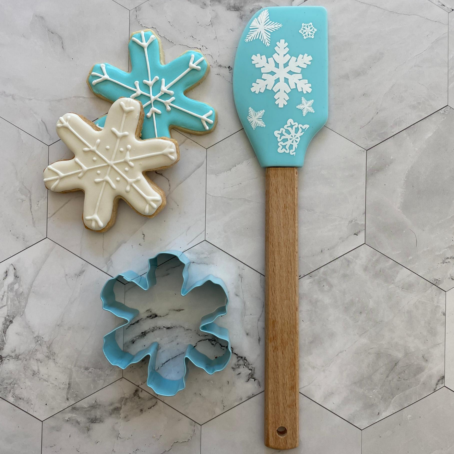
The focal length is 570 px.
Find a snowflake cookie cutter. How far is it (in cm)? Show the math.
Location: (152, 348)
Edge pixels: (118, 275), (208, 373)
Apparent span = √((208 - 118)² + (373 - 275)²) = 133 px
Real span ≈ 8.7 cm
Distance from the camera = focal length · real span / apparent span = 570 · 8.7 / 133 = 37.3 cm
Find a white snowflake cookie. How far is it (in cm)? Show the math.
Location: (111, 164)
Edge pixels: (47, 188), (171, 139)
Apparent span = √((171 - 47)² + (188 - 139)²) = 133 px
Real span ≈ 8.6 cm
Distance from the camera = focal length · real span / apparent span = 570 · 8.6 / 133 = 36.9 cm
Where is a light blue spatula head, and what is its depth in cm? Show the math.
Location: (282, 81)
Edge pixels: (277, 165), (288, 6)
Apparent span = √((288 - 277)² + (165 - 6)²) = 159 px
Real span ≈ 10.5 cm
Distance from the camera = focal length · real span / apparent span = 570 · 10.5 / 159 = 37.6 cm
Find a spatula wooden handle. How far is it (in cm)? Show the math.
Location: (280, 310)
Edge pixels: (280, 448), (282, 167)
Apparent span = √((282 - 280)² + (448 - 167)²) = 281 px
Real span ≈ 18.3 cm
Distance from the camera = focal length · real span / apparent span = 570 · 18.3 / 281 = 37.1 cm
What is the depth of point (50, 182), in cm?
38.0
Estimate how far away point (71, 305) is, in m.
0.391
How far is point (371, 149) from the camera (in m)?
0.385
